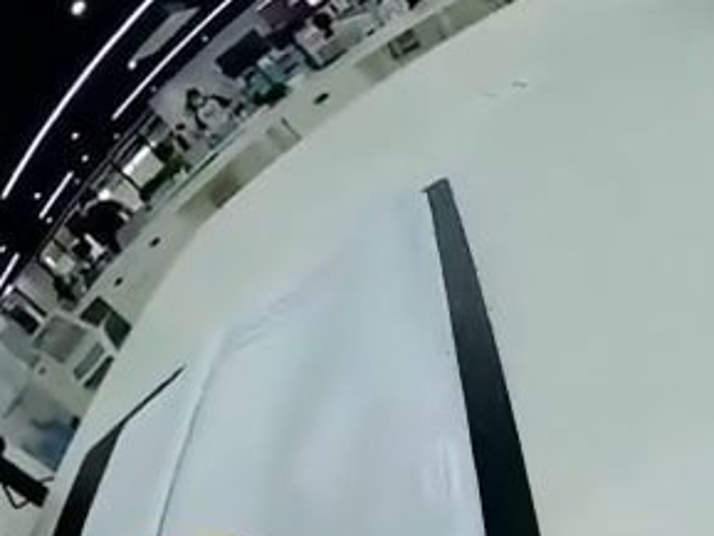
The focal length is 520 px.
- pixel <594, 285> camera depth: 7 in
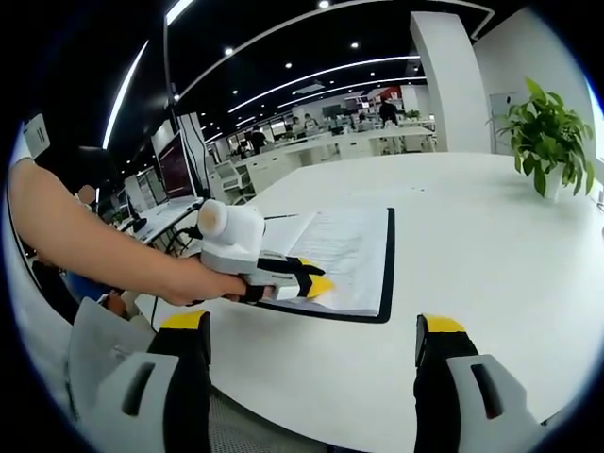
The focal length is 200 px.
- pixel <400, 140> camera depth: 159 in
